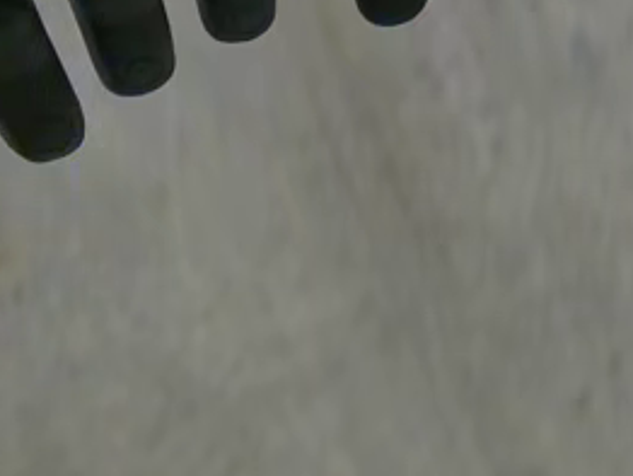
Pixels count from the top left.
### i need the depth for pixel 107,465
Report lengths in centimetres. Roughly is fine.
Approximately 64 centimetres.

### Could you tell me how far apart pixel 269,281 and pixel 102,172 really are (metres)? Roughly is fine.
Approximately 0.13 metres.

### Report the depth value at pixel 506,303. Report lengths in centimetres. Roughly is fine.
Approximately 70 centimetres.

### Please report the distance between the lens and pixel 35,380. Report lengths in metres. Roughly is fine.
Approximately 0.64 metres.

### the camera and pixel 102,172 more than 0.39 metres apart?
Yes.

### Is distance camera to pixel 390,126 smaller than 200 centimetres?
Yes.

